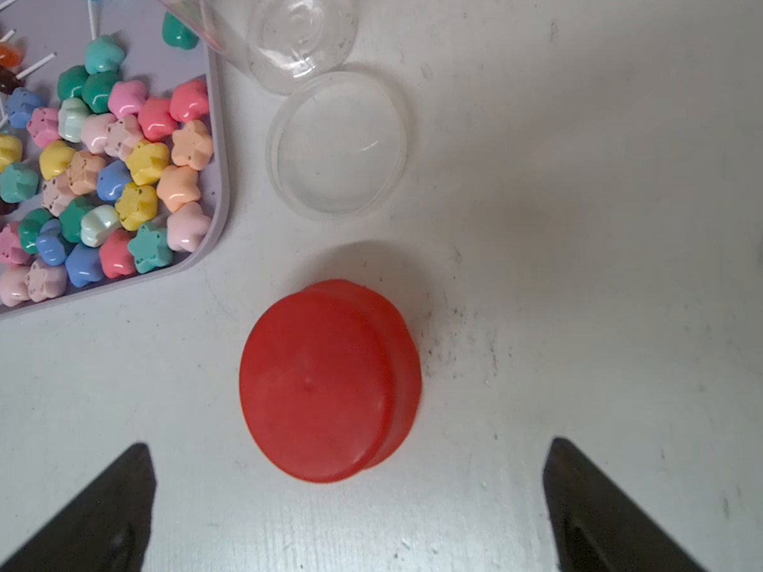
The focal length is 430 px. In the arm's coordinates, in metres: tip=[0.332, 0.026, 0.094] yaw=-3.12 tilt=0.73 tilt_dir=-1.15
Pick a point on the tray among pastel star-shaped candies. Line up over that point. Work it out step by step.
Tray among pastel star-shaped candies: at (114, 170)
Spot straight below the gripper: (396, 414)
Offset right in the picture ≈ -0.156 m
Offset up in the picture ≈ 0.104 m
Picture right, in the arm's axes = (cos(yaw), sin(yaw)) = (cos(-3.12), sin(-3.12)) = (-1.000, -0.022)
Picture up, in the arm's axes = (-sin(yaw), cos(yaw)) = (0.022, -1.000)
Move = offset right * picture right + offset up * picture up = -0.156 * (-1.000, -0.022) + 0.104 * (0.022, -1.000) = (0.158, -0.101) m
New position = tip + move = (0.332, 0.026) + (0.158, -0.101) = (0.490, -0.075) m
Length of the move = sqrt(0.158^2 + (-0.101)^2) = 0.188 m
Lined up to begin with (within 0.02 m)? 0.188 >= 0.02, so no
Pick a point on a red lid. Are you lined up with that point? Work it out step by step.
Red lid: at (326, 382)
Spot straight below the gripper: (396, 414)
Offset right in the picture ≈ -0.026 m
Offset up in the picture ≈ 0.010 m
Picture right, in the arm's axes = (cos(yaw), sin(yaw)) = (cos(-3.12), sin(-3.12)) = (-1.000, -0.022)
Picture up, in the arm's axes = (-sin(yaw), cos(yaw)) = (0.022, -1.000)
Move = offset right * picture right + offset up * picture up = -0.026 * (-1.000, -0.022) + 0.010 * (0.022, -1.000) = (0.026, -0.009) m
New position = tip + move = (0.332, 0.026) + (0.026, -0.009) = (0.358, 0.017) m
Length of the move = sqrt(0.026^2 + (-0.009)^2) = 0.028 m
Lined up (within 0.02 m)? 0.028 >= 0.02, so no
